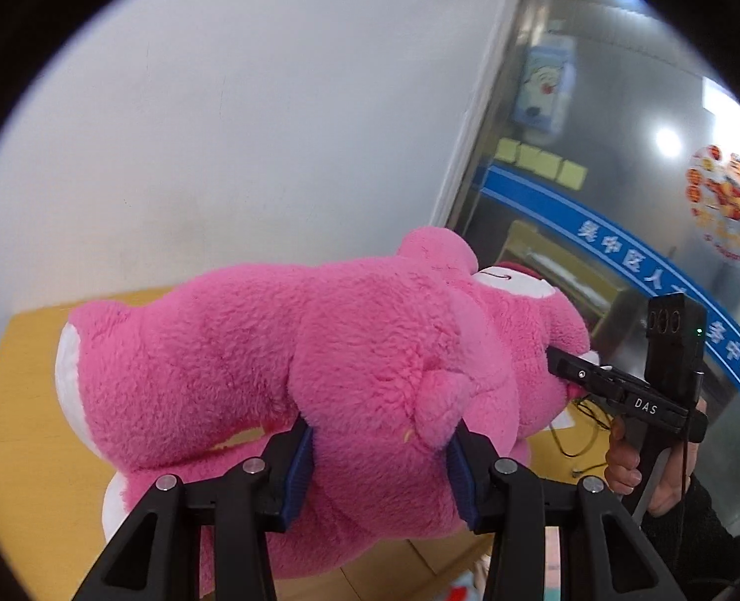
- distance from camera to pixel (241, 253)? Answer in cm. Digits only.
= 71.0
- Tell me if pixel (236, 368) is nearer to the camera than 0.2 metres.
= Yep.
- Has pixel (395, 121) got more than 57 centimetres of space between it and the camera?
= Yep.
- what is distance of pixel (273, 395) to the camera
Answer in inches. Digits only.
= 4.2
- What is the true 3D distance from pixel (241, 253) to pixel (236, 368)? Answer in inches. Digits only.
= 26.9
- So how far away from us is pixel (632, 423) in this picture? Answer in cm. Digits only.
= 15.5
